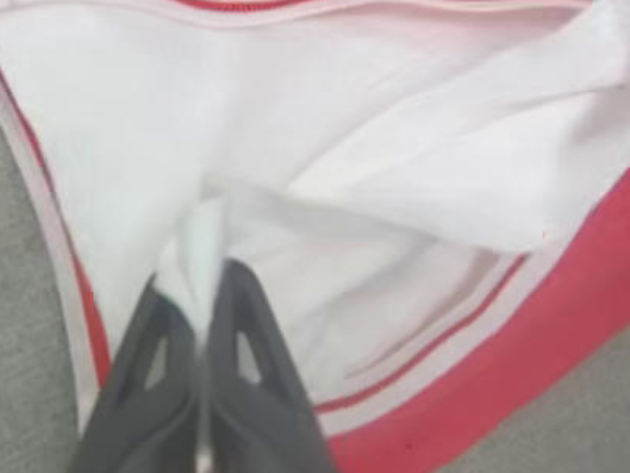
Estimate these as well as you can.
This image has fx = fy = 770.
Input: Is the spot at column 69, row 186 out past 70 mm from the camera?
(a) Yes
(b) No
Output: (a)
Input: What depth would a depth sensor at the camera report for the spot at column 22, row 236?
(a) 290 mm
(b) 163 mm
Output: (b)
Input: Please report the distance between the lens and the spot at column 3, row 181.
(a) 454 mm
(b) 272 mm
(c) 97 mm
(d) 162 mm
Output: (d)
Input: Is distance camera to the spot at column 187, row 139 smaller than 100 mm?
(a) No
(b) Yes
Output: (a)
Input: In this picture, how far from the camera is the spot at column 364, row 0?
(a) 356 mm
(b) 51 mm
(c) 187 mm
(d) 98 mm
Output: (c)
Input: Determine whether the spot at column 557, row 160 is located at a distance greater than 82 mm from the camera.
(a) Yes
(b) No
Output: (a)
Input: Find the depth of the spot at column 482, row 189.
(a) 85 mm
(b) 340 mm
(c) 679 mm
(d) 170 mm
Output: (d)
